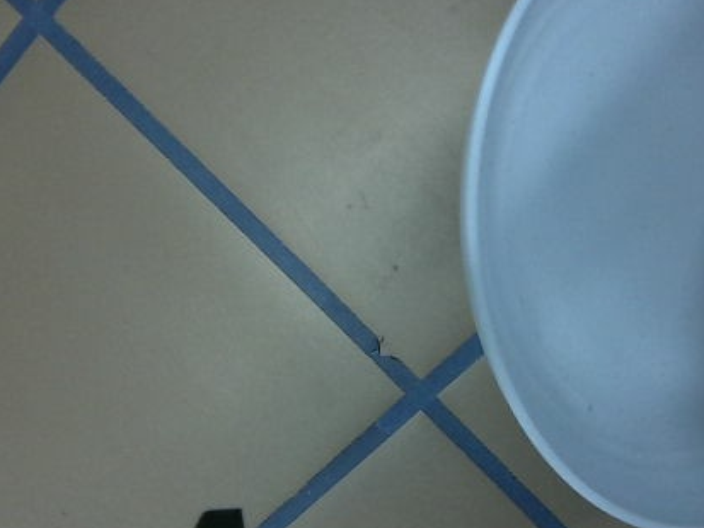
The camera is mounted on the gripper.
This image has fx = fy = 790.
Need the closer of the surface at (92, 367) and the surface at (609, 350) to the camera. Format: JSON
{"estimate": "surface at (609, 350)"}
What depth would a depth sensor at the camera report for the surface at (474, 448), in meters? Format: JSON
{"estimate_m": 0.348}
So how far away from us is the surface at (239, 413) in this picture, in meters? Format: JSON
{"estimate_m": 0.366}
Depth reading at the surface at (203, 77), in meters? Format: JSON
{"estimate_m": 0.329}
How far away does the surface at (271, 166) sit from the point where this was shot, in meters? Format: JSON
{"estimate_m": 0.332}
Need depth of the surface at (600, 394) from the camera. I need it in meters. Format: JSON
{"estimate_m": 0.285}
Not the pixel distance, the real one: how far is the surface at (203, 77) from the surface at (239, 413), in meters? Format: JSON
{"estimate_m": 0.150}
